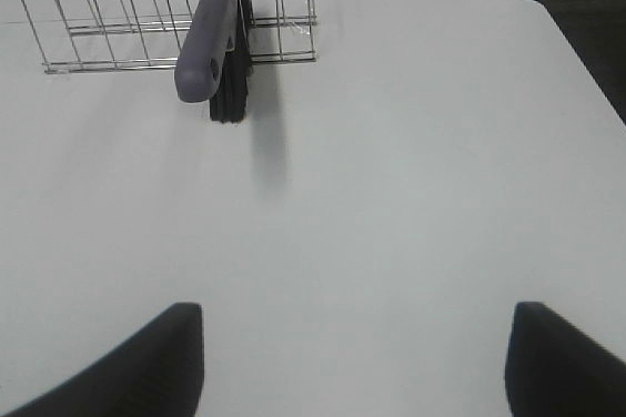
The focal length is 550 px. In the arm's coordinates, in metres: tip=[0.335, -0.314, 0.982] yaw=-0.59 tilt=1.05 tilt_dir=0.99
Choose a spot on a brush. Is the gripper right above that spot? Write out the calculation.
Brush: pixel (215, 32)
Where the gripper would land: below the picture
Gap right in the picture ≈ -0.106 m
Gap up in the picture ≈ 0.333 m
Picture right, in the arm's axes = (cos(yaw), sin(yaw)) = (cos(-0.59), sin(-0.59)) = (0.831, -0.556)
Picture up, in the arm's axes = (-sin(yaw), cos(yaw)) = (0.556, 0.831)
Move = gap right × picture right + gap up × picture up = -0.106 × (0.831, -0.556) + 0.333 × (0.556, 0.831) = (0.097, 0.336) m
Goal = tip + move = (0.335, -0.314) + (0.097, 0.336) = (0.432, 0.022) m
Length of the move = √(0.097² + 0.336²) = 0.350 m
Lined up (within 0.02 m)? 0.350 ≥ 0.02, so no
